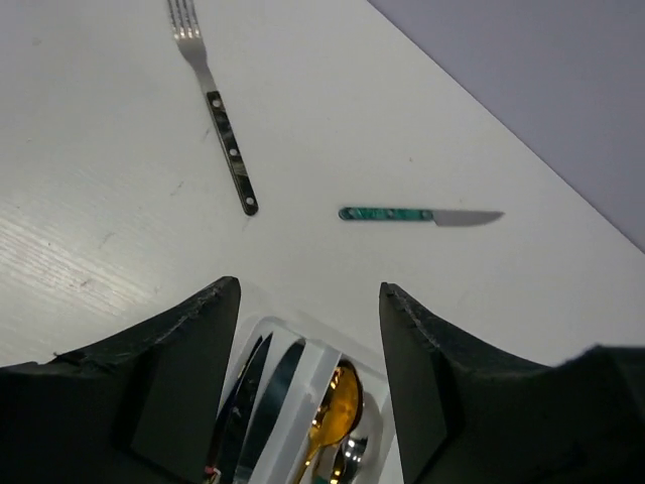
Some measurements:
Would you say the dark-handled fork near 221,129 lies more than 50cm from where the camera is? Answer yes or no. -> no
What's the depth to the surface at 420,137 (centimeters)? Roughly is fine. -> From the viewpoint of this photo, the surface at 420,137 is 46cm away.
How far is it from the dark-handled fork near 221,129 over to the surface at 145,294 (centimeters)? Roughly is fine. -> The distance from the dark-handled fork near 221,129 to the surface at 145,294 is 16cm.
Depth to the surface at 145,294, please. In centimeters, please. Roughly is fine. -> The surface at 145,294 sits 31cm from the camera.
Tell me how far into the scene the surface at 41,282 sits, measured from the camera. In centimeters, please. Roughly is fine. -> The surface at 41,282 has a depth from the camera of 28cm.
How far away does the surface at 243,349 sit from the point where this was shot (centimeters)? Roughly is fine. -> The scene depth at the surface at 243,349 is 33cm.
